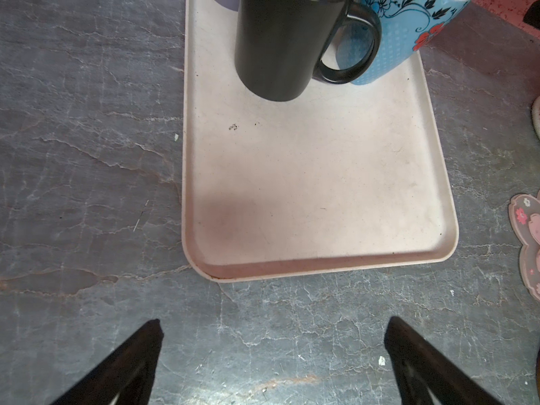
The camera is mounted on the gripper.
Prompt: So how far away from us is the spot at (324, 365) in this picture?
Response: ~18.9 centimeters

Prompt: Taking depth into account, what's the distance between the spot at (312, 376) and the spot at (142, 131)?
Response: ~23.8 centimeters

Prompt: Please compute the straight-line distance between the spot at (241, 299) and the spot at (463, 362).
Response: ~22.3 centimeters

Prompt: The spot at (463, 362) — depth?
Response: ~21.7 centimeters

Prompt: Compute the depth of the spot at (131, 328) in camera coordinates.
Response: ~16.7 centimeters

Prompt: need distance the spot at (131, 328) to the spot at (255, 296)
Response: ~9.2 centimeters

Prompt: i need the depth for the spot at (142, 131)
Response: ~19.8 centimeters

